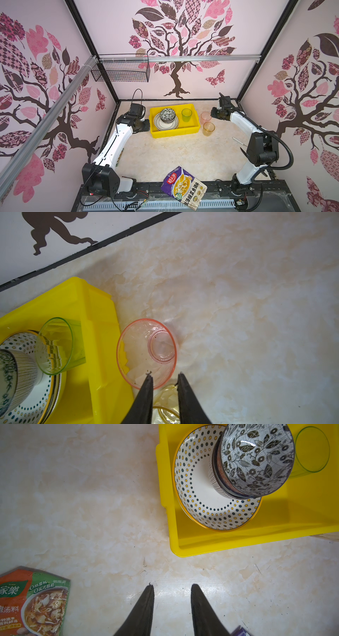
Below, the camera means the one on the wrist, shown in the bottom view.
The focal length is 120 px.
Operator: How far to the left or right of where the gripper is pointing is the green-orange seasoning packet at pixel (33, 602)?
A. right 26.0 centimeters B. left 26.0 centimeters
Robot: B. left 26.0 centimeters
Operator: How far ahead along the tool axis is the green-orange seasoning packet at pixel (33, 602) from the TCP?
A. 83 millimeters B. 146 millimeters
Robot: A. 83 millimeters
